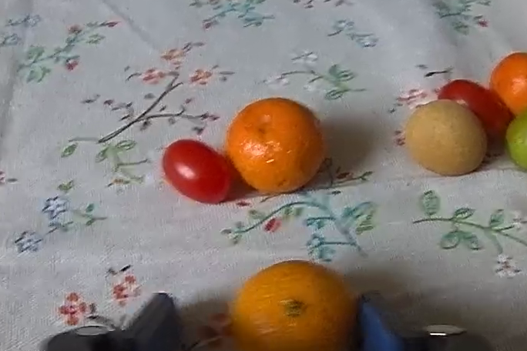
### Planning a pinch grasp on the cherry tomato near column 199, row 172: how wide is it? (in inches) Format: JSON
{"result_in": 0.7}

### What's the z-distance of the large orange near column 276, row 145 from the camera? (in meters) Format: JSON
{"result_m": 0.188}

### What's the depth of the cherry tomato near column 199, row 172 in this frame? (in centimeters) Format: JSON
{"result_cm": 19.2}

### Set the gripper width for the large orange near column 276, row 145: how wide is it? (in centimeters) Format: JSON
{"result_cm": 3.3}

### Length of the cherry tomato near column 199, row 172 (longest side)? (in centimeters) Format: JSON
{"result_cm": 2.6}

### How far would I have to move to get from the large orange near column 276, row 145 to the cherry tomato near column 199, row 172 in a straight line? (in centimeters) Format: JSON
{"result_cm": 2.8}

